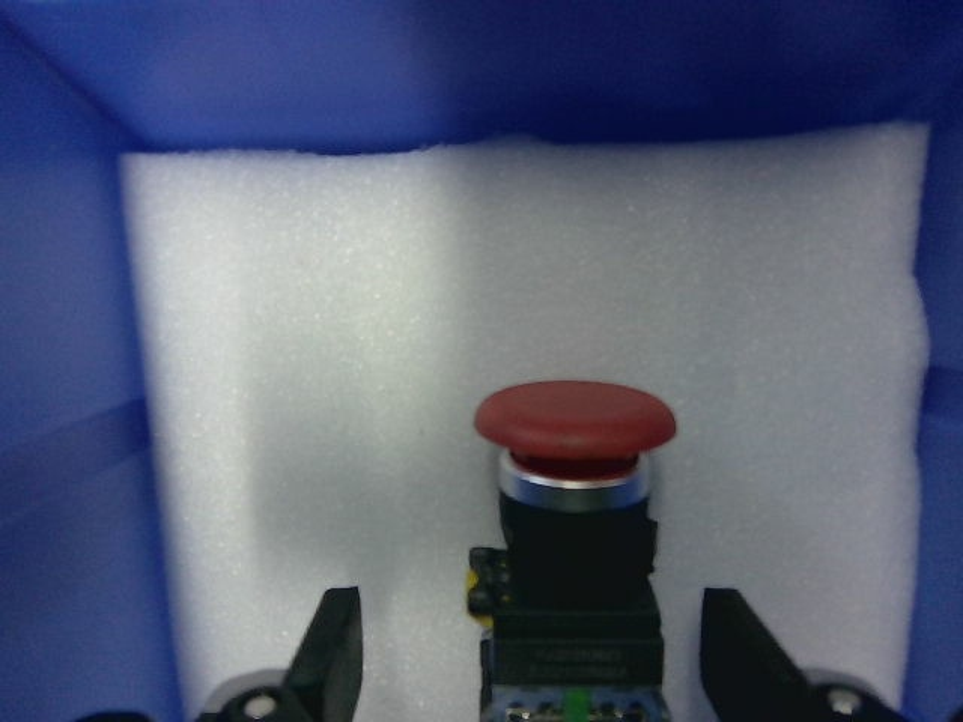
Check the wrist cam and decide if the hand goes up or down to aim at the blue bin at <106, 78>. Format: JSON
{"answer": "up"}
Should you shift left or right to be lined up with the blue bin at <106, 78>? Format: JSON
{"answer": "left"}
